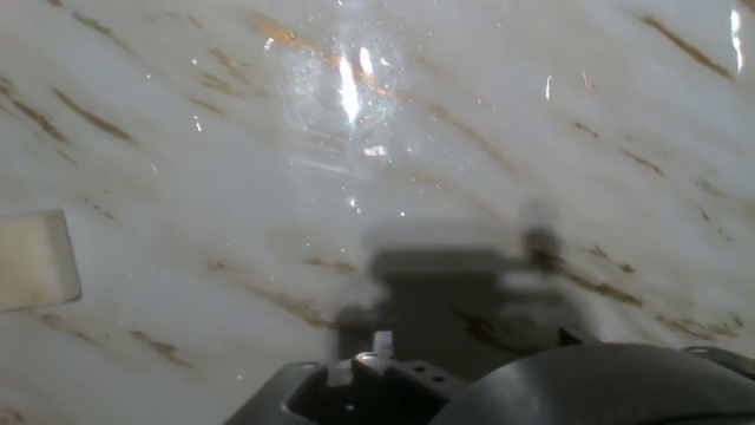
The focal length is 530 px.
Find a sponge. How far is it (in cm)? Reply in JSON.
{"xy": [34, 260], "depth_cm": 39.0}
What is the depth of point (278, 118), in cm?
41.4
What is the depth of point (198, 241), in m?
0.422
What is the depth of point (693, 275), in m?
0.444
